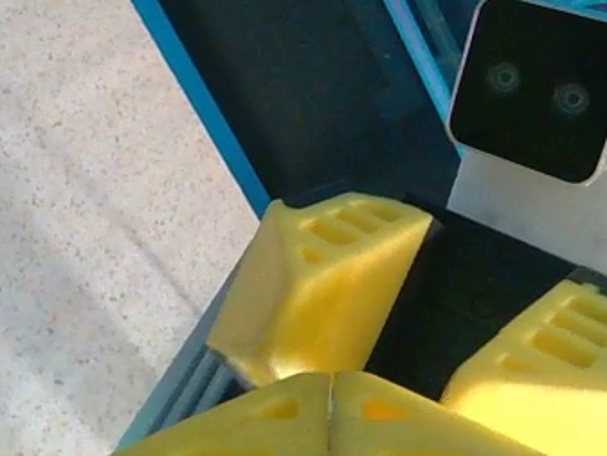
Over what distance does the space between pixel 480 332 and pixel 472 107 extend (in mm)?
58

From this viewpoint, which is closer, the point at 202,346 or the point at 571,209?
the point at 571,209

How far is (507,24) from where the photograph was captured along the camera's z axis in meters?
0.173

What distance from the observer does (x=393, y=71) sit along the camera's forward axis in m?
0.668

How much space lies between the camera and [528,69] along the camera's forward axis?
0.173 metres

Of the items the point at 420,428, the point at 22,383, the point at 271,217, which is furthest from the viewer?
the point at 22,383

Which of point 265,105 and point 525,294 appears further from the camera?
point 265,105

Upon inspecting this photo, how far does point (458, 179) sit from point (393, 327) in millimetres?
43

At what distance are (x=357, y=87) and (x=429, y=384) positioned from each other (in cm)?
53.7

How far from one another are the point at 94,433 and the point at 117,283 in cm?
10.5

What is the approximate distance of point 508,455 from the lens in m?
0.071

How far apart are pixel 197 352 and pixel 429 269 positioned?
0.405 metres

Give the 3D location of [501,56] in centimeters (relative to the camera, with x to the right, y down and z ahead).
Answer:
(5.1, -4.4, 17.5)

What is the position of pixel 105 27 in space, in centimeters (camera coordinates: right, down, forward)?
(-16.9, -17.1, 58.9)

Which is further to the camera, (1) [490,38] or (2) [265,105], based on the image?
(2) [265,105]

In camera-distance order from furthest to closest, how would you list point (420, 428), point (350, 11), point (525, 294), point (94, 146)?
point (350, 11) → point (94, 146) → point (525, 294) → point (420, 428)

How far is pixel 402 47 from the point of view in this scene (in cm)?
65.5

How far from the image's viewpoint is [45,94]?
502 millimetres

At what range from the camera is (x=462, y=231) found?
18.3 centimetres

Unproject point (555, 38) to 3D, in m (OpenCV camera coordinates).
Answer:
(0.062, -0.047, 0.168)

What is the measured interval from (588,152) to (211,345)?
0.339 feet

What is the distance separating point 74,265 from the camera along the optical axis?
47.9cm

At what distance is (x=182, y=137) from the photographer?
0.639 m
